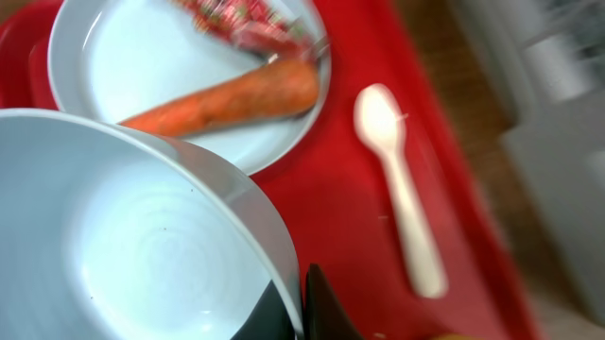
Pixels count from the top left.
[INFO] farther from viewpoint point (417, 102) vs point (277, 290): Point (417, 102)
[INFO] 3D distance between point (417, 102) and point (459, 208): 8.9 cm
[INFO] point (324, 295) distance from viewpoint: 7.2 cm
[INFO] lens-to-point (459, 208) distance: 23.1 cm
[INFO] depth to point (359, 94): 25.1 cm
